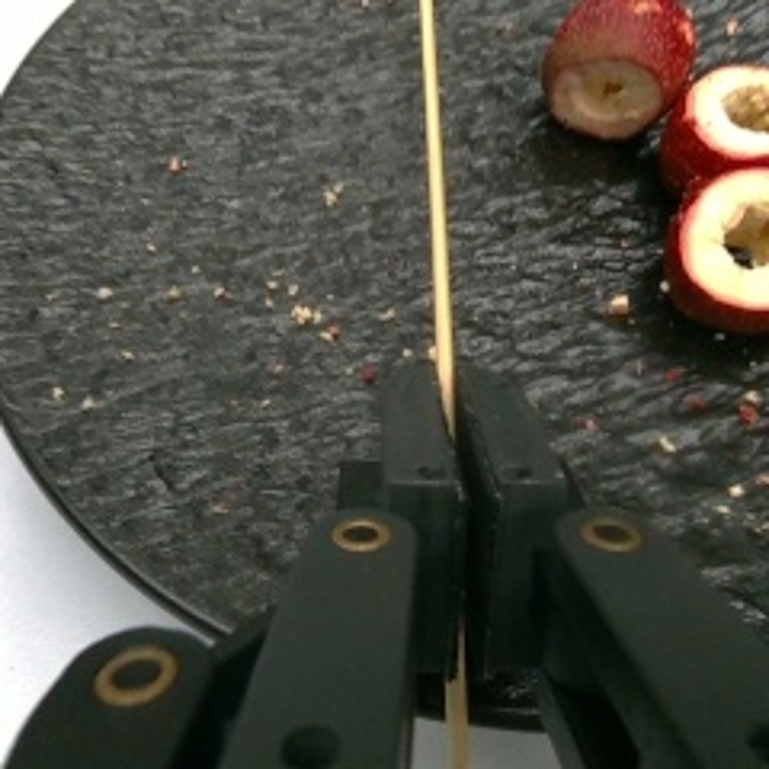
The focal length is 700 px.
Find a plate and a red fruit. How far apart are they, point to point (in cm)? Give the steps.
Plate: at (193, 238), depth ~ 14.0 cm
Red fruit: at (623, 43), depth ~ 13.8 cm
Offset across the image ~ 9.5 cm
Depth offset = 14.0 - 13.8 = 0.2 cm
Total distance = sqrt(offset across the image**2 + depth offset**2) = sqrt(9.5**2 + 0.2**2) = 9.5 cm
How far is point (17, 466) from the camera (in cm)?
13.2
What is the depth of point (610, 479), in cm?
12.0
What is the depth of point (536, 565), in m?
0.076
